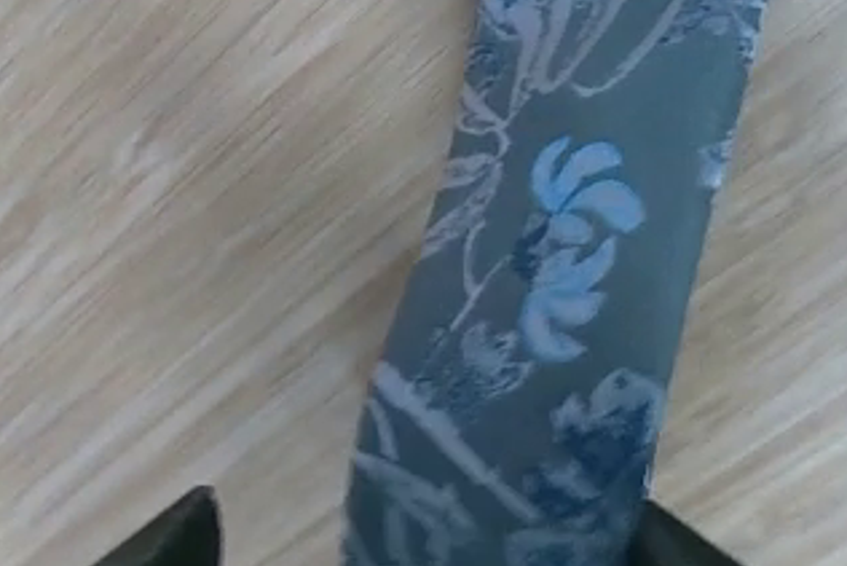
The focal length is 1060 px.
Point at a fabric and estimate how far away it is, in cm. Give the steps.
Position in the image: (510, 427)
Opposite edges: (444, 182), (704, 236)
Size in the image = √((704 - 444)² + (236 - 182)²) = 266 px
Physical size ≈ 3.6 cm
Distance = focal length × physical size / size in the image = 1060 × 3.6 / 266 = 14.3 cm
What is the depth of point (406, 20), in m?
0.166
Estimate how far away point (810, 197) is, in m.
0.163
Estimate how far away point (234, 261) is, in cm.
18.3
